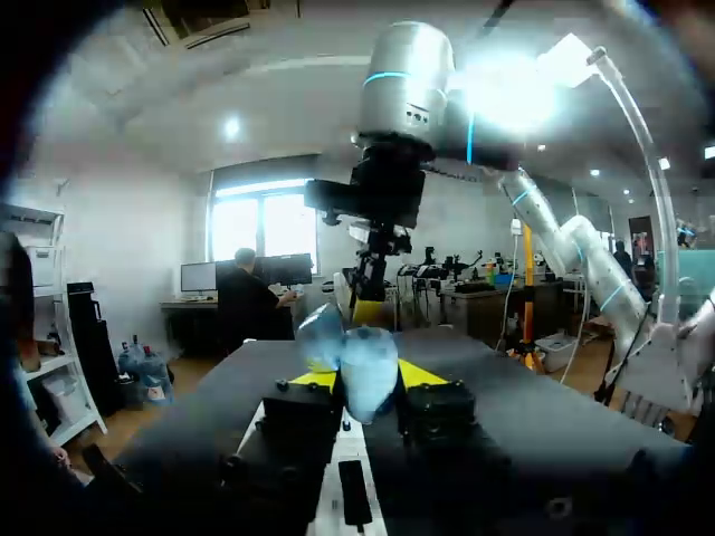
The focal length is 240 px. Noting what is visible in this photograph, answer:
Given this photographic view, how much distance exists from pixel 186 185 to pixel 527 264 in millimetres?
3793

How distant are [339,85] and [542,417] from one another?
241.9cm

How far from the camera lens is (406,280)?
252.0 cm

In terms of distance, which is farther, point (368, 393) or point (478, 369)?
point (478, 369)

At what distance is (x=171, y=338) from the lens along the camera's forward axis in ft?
6.523

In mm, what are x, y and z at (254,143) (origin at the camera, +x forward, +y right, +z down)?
(2258, -1358, -1548)

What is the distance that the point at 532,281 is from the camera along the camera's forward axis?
2.818 feet

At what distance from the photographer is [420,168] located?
23.5cm

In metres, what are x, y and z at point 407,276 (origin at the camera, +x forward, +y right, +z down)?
(2.476, 0.416, 0.035)

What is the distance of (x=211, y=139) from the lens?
1.931m

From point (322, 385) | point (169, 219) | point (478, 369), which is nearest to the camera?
point (322, 385)

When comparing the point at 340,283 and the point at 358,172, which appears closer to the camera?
the point at 358,172

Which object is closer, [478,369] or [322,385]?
[322,385]

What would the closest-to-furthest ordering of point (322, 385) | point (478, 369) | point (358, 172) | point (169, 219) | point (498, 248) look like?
point (322, 385)
point (358, 172)
point (478, 369)
point (169, 219)
point (498, 248)

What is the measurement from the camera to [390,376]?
0.360 ft

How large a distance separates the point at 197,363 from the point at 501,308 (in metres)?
2.989

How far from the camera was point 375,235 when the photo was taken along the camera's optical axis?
0.224m

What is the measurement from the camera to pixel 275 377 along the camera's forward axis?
0.426 meters

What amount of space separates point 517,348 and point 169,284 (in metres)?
3.321

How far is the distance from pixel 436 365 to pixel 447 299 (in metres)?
1.441

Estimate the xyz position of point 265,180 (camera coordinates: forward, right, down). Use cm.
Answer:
(274.6, -136.5, -123.5)

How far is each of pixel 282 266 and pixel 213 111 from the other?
1878 mm

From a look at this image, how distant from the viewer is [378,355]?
116 millimetres
